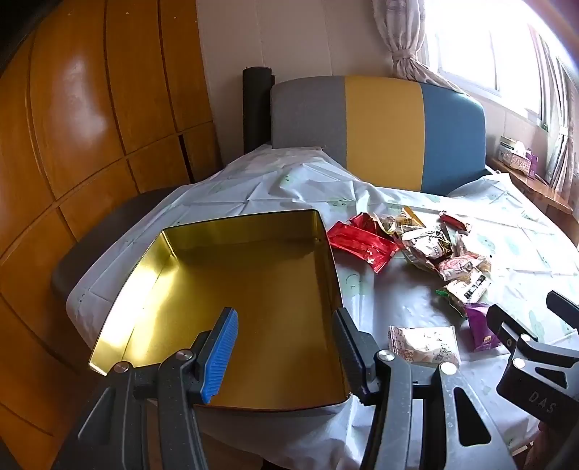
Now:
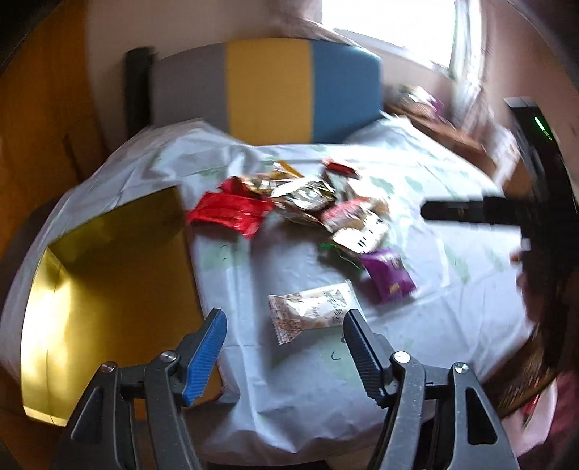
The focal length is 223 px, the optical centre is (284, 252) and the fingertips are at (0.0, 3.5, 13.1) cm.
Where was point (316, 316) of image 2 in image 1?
[426, 351]
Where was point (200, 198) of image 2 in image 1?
[331, 227]
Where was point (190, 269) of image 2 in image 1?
[320, 289]
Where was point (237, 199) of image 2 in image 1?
[369, 235]
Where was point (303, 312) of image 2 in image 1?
[416, 345]
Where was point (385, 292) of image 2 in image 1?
[479, 342]
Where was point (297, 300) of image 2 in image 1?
[412, 334]
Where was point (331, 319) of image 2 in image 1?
[435, 356]
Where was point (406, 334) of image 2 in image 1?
[487, 382]
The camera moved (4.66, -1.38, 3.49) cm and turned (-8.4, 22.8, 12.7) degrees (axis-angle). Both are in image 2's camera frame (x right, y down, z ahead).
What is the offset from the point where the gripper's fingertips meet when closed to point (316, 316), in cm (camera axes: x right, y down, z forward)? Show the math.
In image 1: (426, 351)
Lens distortion: too large to triangulate
Depth by eye ≈ 18.7 cm
Right of the camera ≈ 2.8 cm
Down from the camera ≈ 5.6 cm
From the fingertips = (right, down, depth) - fingertips = (2.8, 5.6, 18.7) - (0.0, 3.5, 13.1) = (2.8, 2.1, 5.6) cm
Would the fingertips close on that exact spot? no
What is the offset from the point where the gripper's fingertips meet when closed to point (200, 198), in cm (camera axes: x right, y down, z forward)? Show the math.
In image 1: (331, 227)
Lens distortion: too large to triangulate
Depth by eye ≈ 31.8 cm
Right of the camera ≈ -12.8 cm
Down from the camera ≈ -8.3 cm
From the fingertips = (right, down, depth) - fingertips = (-12.8, -8.3, 31.8) - (0.0, 3.5, 13.1) = (-12.8, -11.8, 18.7) cm
Would the fingertips close on that exact spot? no
